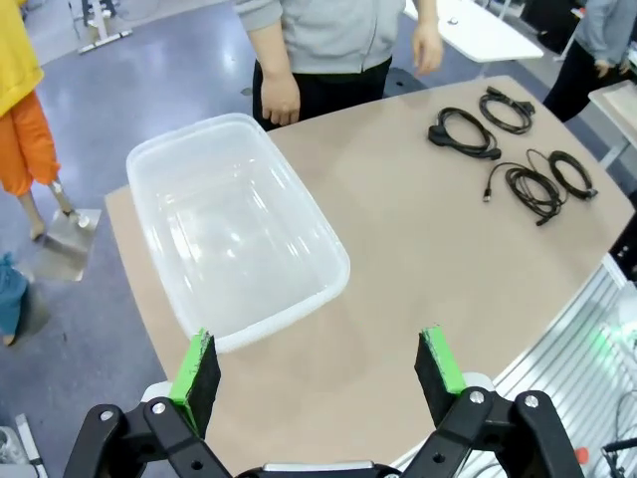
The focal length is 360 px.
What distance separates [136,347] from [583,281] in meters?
1.447

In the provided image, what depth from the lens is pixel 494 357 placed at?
50.7 centimetres

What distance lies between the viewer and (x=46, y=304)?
1262mm

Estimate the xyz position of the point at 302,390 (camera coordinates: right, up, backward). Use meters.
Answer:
(-0.020, -0.191, -0.454)

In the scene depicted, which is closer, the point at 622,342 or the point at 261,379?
the point at 261,379

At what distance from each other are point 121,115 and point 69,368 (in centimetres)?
152.2

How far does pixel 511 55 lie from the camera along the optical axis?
1097 millimetres

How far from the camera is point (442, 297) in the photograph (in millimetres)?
550

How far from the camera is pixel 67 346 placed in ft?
3.922

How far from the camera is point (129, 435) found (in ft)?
0.290

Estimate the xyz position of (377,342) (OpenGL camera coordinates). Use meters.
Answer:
(0.086, -0.137, -0.502)

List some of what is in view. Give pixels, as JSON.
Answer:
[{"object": "clear plastic bin", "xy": [234, 229]}]

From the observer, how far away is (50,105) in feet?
6.311

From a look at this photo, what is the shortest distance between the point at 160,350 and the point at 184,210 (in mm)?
224

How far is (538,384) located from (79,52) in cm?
357.1

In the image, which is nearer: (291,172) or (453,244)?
(291,172)

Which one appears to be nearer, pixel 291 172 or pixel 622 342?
pixel 291 172

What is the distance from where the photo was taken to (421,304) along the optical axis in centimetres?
54.0
